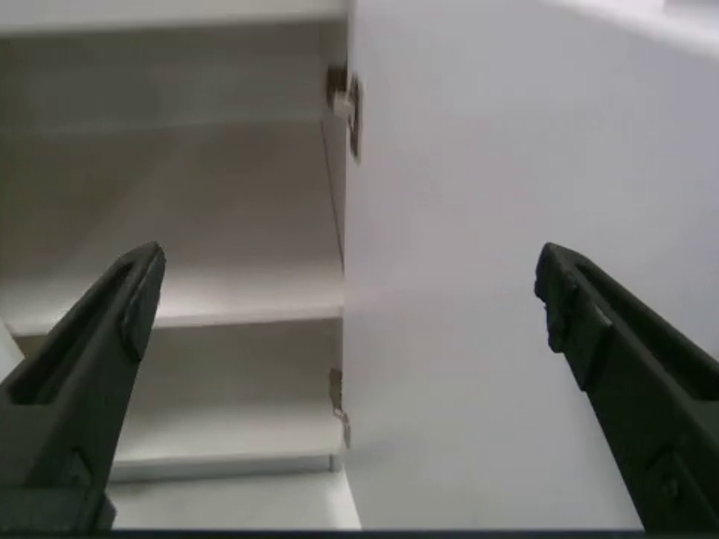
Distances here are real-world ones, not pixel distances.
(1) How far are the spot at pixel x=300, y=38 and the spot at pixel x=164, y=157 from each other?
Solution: 26.2 cm.
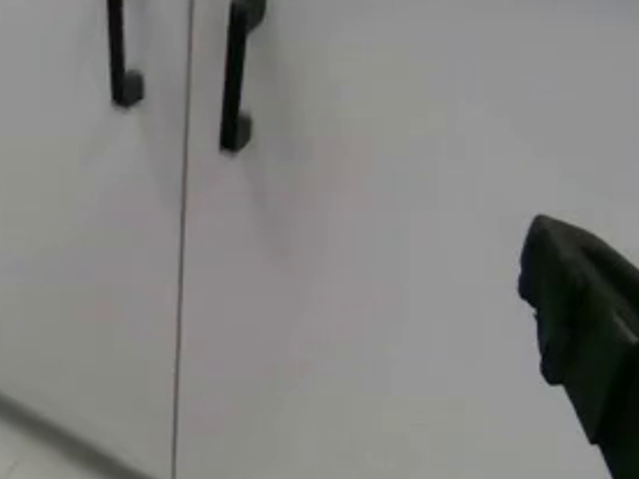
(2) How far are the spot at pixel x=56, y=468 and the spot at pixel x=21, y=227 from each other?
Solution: 33.5 cm.
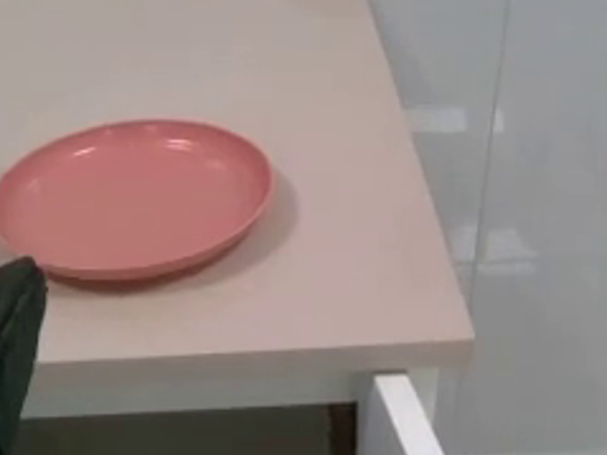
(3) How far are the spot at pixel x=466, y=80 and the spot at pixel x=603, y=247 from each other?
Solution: 32.2 cm.
